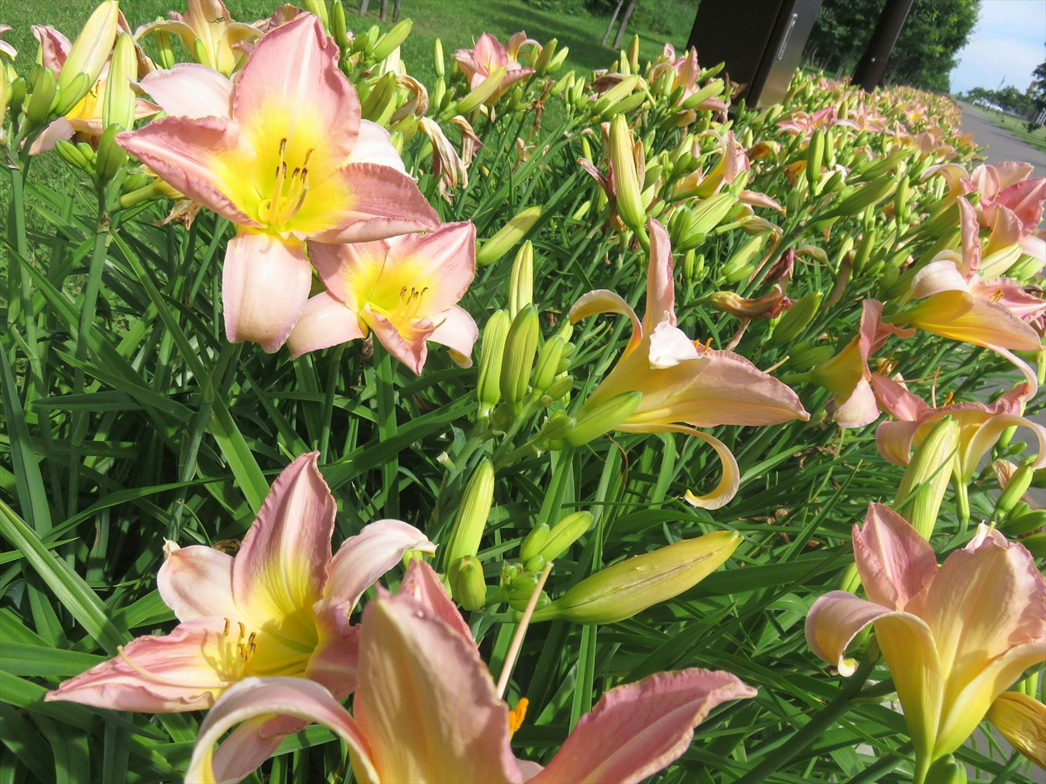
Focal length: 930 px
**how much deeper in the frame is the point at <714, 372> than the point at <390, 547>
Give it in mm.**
Looks like 79 mm.

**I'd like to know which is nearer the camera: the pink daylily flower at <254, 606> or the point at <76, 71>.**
The closer one is the pink daylily flower at <254, 606>.

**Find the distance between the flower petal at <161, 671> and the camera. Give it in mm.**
Looks like 282 mm.

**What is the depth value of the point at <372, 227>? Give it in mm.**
Its depth is about 337 mm.

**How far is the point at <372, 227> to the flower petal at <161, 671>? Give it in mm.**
About 164 mm, straight-line.

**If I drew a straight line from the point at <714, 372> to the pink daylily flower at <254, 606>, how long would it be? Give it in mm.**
Around 194 mm, point to point.

